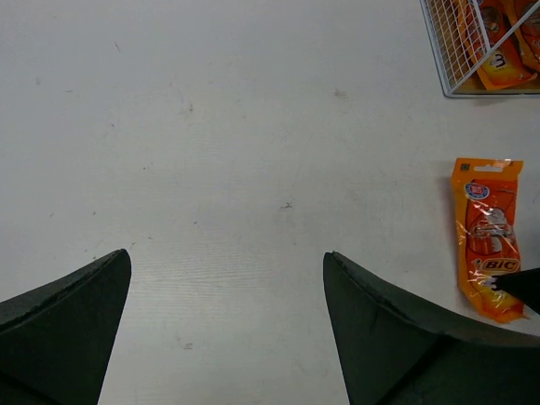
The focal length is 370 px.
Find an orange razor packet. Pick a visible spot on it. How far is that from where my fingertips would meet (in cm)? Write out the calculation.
Where the fingertips would meet: at (227, 257), depth ~ 14.9 cm
Orange razor packet: at (485, 183), depth ~ 40.1 cm
Ahead = object depth - fingertip depth = 40.1 - 14.9 = 25.2 cm
Right of the fingertips ~ 27.7 cm
Down from the fingertips ~ -5.2 cm
Distance = sqrt(ahead**2 + right**2 + down**2) = sqrt(25.2**2 + 27.7**2 + (-5.2)**2) = 37.8 cm
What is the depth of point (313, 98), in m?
0.467
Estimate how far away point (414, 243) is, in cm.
42.0
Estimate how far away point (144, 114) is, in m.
0.444
